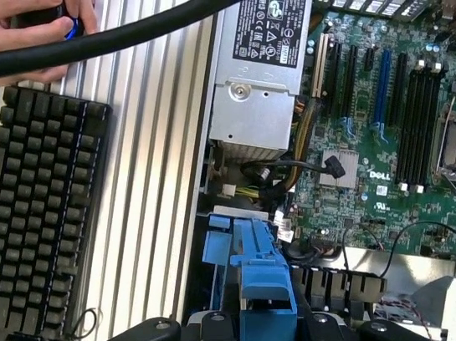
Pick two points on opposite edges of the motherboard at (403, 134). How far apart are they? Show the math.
Real span ~ 27.4 cm
Endpoints: (396, 237), (411, 20)
Span in pixels = sqrt((411 - 396)**2 + (237 - 20)**2) = 218 px
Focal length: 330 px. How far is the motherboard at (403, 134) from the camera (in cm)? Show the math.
Depth = focal length * real span / span in pixels = 330 * 27.4 / 218 = 41.5 cm
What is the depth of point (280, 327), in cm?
11.2
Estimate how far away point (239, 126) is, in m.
0.258
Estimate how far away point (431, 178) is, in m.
0.413
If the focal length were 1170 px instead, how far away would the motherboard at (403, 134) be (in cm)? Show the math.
Depth = focal length * real span / span in pixels = 1170 * 27.4 / 218 = 147.1 cm
